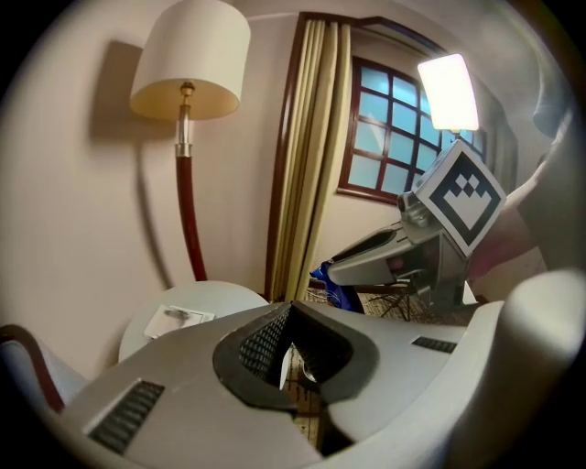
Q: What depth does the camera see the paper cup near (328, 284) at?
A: This photo doesn't show any paper cup.
Q: What's the range from the camera to the spot at pixel (196, 160)?
A: The spot at pixel (196, 160) appears at a camera distance of 71.1 cm.
Q: Point to a white card.
A: (179, 319)
